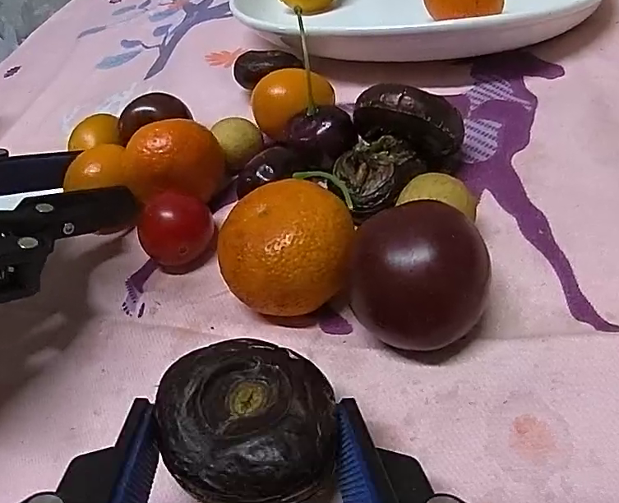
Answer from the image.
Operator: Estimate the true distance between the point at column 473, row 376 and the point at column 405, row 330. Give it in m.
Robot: 0.024 m
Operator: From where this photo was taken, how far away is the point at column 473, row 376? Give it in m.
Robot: 0.129 m
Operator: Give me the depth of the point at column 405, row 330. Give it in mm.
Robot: 126 mm
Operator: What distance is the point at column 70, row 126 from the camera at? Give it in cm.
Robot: 32.7 cm
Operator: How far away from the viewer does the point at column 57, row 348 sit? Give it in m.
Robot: 0.179 m
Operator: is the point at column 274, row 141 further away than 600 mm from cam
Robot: nope
